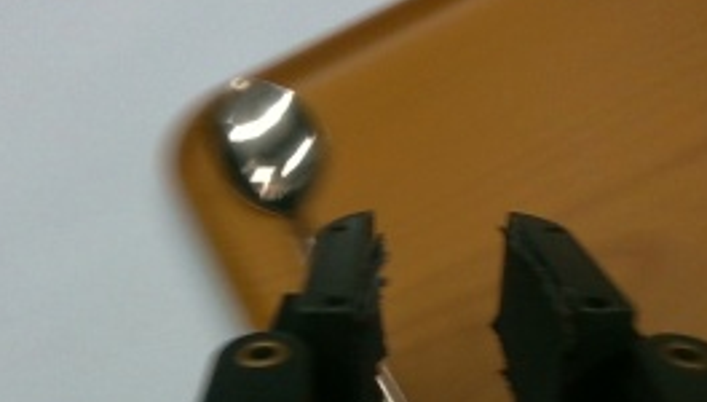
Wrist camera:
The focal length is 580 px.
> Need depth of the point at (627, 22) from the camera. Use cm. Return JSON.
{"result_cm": 22.9}
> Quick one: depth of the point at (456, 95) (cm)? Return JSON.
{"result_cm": 22.2}
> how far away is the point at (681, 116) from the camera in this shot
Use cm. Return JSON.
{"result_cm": 19.5}
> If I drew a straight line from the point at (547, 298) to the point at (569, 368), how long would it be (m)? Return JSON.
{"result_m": 0.010}
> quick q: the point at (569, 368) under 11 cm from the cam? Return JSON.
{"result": true}
